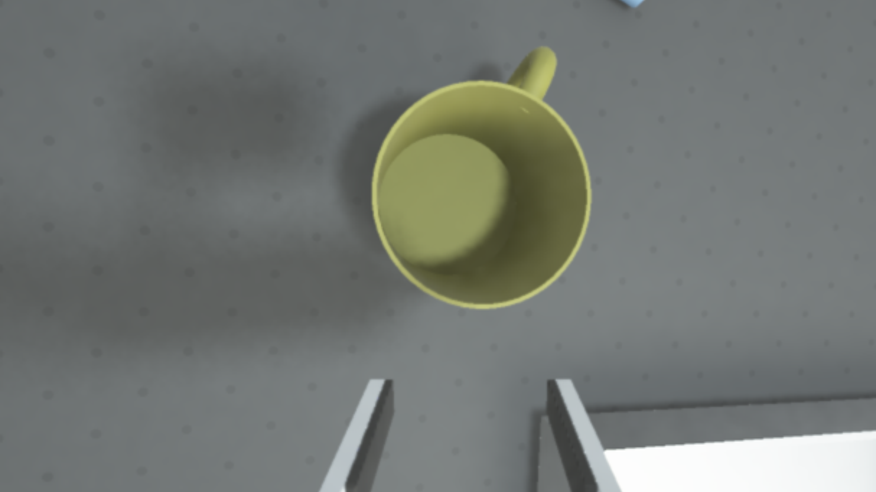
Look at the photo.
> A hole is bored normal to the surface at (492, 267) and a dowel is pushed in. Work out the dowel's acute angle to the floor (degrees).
4
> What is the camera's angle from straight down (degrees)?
10
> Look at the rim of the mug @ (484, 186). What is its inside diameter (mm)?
75
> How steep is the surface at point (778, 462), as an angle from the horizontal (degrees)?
0
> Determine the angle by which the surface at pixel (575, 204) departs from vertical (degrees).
3
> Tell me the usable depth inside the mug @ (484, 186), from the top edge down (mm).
68
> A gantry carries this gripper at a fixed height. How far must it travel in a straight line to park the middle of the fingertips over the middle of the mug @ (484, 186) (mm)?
58
